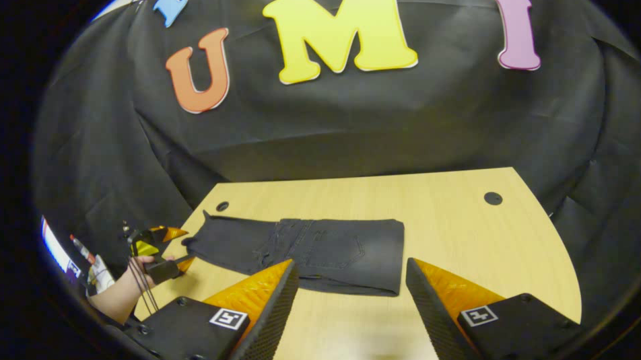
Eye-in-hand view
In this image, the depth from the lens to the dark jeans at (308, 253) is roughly 42.2 centimeters.
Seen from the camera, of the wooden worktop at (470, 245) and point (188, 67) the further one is point (188, 67).
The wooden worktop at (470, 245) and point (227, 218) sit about 66.2 centimeters from each other.
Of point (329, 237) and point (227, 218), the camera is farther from point (227, 218).
